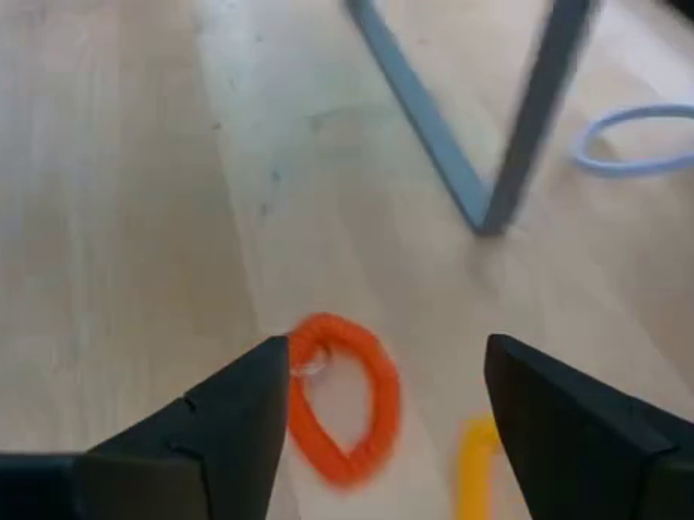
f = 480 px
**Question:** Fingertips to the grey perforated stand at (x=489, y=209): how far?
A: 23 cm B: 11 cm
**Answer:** B: 11 cm

